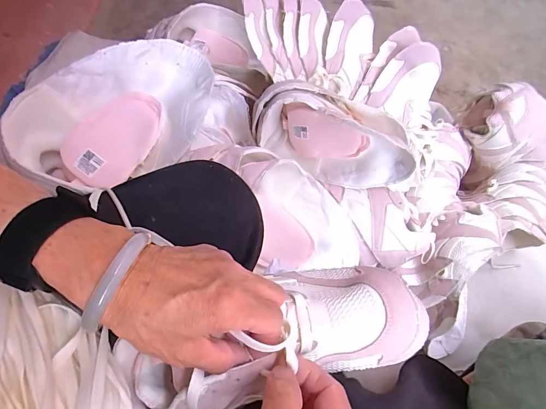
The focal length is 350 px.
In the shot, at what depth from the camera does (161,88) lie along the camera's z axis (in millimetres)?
410

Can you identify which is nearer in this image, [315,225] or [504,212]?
[315,225]

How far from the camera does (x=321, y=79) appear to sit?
21.21 inches

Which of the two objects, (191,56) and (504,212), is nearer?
(191,56)

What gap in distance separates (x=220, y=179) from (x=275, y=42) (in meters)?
0.332

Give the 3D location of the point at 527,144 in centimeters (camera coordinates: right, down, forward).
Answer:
(47.5, -11.3, 65.2)

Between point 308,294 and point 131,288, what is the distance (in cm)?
14.2

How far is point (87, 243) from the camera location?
0.670 feet

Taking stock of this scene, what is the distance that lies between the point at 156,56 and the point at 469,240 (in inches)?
21.34

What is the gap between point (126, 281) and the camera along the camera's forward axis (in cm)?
20.1

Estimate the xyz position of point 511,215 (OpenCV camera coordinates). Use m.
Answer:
(0.444, 0.021, 0.647)

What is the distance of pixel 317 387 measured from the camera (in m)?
0.221

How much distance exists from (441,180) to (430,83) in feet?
0.621

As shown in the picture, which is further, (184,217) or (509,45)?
(509,45)

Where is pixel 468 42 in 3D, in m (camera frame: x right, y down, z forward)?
(0.667, -0.554, 1.189)

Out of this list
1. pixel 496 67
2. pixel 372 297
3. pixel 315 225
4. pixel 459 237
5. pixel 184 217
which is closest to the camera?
pixel 372 297

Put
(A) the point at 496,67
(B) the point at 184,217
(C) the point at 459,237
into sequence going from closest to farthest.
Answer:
1. (B) the point at 184,217
2. (C) the point at 459,237
3. (A) the point at 496,67

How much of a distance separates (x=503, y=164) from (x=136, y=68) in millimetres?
695

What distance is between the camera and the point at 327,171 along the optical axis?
1.812 feet

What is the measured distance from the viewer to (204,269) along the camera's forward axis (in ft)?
0.706

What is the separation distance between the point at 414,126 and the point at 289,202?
24.1 cm

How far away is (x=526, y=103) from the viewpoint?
621 millimetres

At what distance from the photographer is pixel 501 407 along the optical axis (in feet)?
1.262
